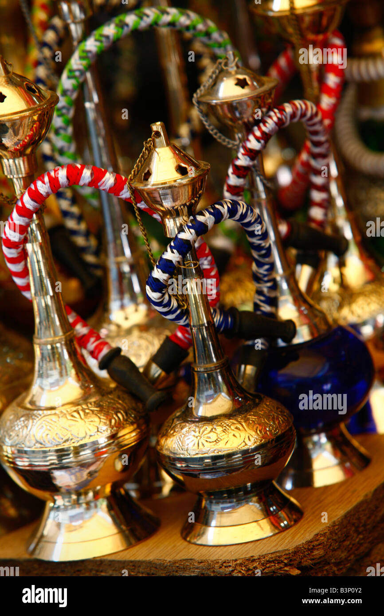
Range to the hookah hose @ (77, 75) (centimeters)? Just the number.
84

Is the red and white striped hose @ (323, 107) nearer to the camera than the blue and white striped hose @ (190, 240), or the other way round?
blue and white striped hose

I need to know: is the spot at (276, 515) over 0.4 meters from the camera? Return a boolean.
True

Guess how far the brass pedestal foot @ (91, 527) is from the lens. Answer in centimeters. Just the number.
80

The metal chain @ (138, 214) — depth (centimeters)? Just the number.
75

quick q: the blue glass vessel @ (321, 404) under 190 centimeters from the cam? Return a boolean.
True

